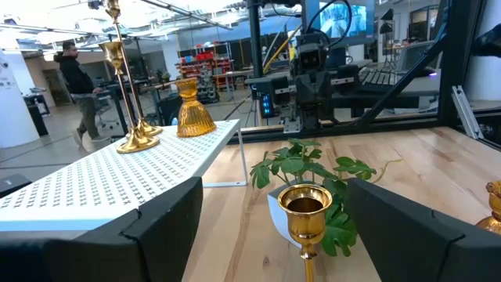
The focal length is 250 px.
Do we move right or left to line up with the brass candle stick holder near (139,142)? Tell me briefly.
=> Confirmed: left.
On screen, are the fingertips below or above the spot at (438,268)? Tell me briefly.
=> In the image, the fingertips are above the spot at (438,268).
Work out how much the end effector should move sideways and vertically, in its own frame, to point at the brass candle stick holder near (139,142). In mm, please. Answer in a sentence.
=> You'd move 200 millimeters to the left and 86 millimeters down.
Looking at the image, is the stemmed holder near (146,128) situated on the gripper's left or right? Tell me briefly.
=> Left, no doubt.
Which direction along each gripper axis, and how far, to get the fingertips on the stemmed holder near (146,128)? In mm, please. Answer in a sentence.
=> In the end effector's own frame, reaching the stemmed holder near (146,128) takes a move of 207 millimeters to the left, 78 millimeters down and 350 millimeters forward.
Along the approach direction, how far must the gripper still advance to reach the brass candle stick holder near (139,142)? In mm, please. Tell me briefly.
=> 300 millimeters ahead.
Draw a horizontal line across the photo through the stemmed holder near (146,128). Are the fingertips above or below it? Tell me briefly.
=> The fingertips appear below the stemmed holder near (146,128) in the photo.
